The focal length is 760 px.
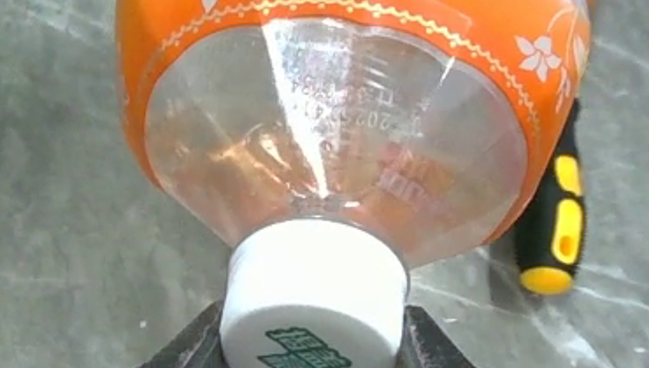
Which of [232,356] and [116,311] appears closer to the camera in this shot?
[232,356]

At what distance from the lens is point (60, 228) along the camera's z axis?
0.948ft

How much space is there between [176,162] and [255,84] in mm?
25

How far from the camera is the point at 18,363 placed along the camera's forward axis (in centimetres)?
26.5

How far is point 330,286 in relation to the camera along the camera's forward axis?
0.117m

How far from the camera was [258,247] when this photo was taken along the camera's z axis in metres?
0.125

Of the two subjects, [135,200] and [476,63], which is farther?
[135,200]

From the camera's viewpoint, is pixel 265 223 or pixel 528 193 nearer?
pixel 265 223

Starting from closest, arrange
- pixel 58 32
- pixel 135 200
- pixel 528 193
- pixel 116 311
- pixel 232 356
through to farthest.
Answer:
pixel 232 356
pixel 528 193
pixel 116 311
pixel 135 200
pixel 58 32

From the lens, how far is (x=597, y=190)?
36.0 centimetres

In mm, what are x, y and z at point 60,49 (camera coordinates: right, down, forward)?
(-109, -55, 322)

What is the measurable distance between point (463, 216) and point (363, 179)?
29 mm

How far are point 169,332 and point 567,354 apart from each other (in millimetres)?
166

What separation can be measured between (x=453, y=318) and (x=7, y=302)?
0.172 meters

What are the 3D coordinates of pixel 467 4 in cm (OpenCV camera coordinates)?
(2.8, -3.5, 14.9)

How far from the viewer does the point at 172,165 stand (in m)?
0.155

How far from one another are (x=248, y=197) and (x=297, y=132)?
16mm

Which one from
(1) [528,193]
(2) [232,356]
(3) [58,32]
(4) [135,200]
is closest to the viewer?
(2) [232,356]

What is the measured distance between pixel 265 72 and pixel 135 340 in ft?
0.550

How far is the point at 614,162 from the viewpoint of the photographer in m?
0.370

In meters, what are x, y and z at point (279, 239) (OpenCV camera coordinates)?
(-0.007, 0.009, 0.124)

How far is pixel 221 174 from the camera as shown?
0.480 feet

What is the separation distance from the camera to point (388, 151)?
13.8cm
